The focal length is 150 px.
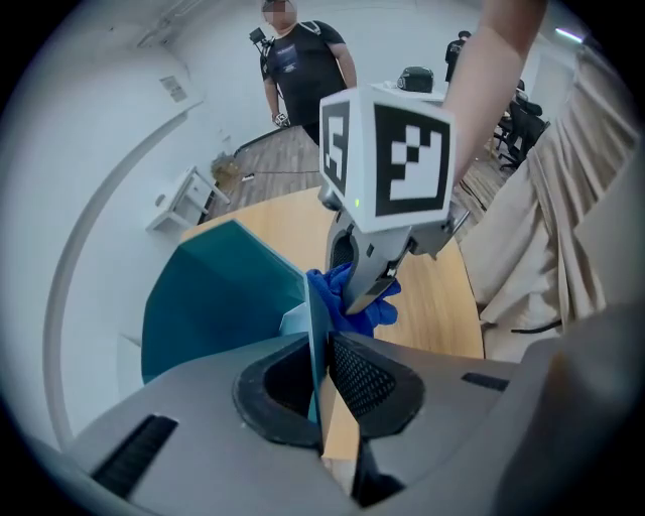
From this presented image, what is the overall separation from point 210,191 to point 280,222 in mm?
2762

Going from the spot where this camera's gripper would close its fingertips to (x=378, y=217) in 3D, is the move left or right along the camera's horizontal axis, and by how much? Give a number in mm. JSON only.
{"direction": "right", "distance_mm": 21}

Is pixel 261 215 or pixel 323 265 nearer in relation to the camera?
pixel 323 265

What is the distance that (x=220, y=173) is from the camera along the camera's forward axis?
230.9 centimetres

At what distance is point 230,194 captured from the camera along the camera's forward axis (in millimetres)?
2168

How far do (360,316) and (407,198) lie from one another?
0.141 metres

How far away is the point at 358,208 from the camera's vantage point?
0.249ft

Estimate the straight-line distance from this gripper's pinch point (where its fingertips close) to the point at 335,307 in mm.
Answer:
43

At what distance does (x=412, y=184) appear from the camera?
0.070 meters

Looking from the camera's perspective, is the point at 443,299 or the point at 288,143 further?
the point at 288,143

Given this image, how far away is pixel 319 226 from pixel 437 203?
0.399 m

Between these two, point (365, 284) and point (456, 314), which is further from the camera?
point (456, 314)

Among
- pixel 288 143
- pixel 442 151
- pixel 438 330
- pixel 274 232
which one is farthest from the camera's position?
pixel 288 143

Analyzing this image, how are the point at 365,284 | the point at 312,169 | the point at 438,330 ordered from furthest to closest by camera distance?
the point at 312,169 → the point at 438,330 → the point at 365,284

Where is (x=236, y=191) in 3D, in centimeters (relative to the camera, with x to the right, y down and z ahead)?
(-140.1, -107.0, 213.6)

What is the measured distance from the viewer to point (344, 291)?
0.506 feet

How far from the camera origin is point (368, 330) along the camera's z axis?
17.3 cm

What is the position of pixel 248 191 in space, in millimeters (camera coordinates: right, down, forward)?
(-1119, -992, 2028)

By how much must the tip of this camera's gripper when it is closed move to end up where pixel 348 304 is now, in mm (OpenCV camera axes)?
(17, -6, 41)

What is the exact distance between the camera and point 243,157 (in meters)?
2.702

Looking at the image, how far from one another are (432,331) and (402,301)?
99mm

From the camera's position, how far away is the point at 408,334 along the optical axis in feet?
0.965

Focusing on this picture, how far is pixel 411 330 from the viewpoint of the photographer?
11.65 inches

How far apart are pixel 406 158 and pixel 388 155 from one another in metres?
0.011

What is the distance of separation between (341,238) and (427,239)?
0.089m

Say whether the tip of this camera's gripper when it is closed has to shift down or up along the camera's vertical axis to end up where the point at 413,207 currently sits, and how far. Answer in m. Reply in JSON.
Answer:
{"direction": "up", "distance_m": 0.083}

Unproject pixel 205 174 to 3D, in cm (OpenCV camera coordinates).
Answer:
(-212.4, -150.3, 211.7)
